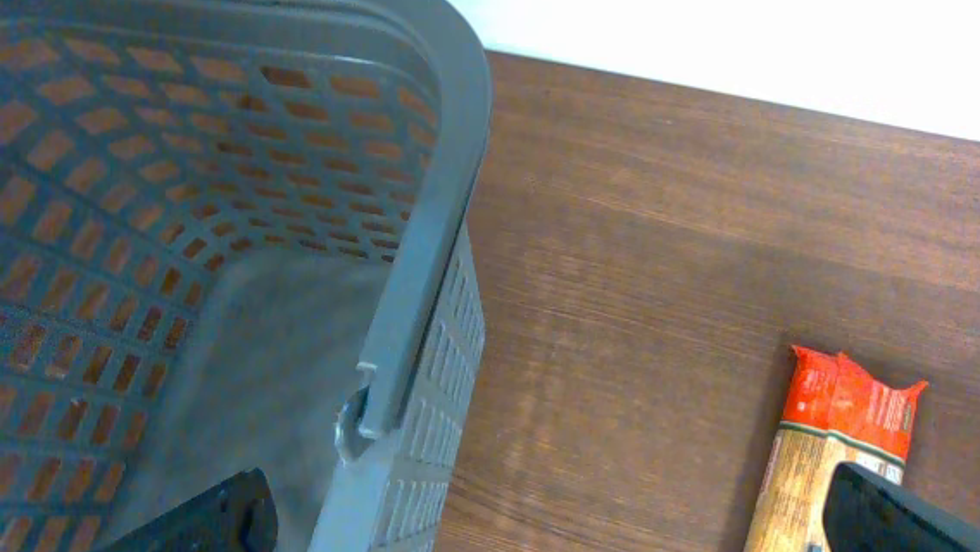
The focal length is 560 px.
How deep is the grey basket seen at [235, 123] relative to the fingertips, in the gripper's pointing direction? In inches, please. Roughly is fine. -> Looks like 10 in.
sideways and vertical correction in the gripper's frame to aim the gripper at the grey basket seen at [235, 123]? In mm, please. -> It's 177 mm to the left and 24 mm up.
